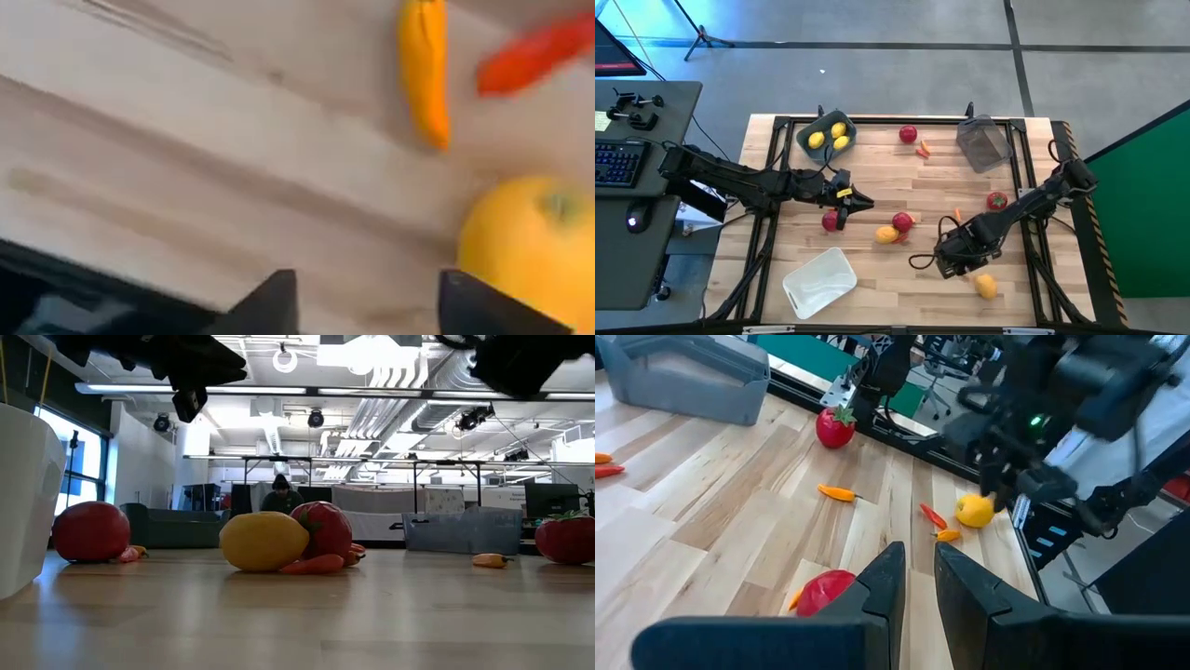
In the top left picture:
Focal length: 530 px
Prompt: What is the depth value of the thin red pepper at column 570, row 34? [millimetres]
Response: Around 153 mm

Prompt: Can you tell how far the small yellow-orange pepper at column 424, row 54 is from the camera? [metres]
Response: Around 0.161 m

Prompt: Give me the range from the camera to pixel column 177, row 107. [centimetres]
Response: Around 19.9 cm

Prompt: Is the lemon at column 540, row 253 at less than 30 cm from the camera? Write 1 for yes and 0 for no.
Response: 1

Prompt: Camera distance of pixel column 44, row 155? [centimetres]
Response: Around 22.2 cm

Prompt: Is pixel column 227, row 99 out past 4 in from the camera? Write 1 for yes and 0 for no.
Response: 1

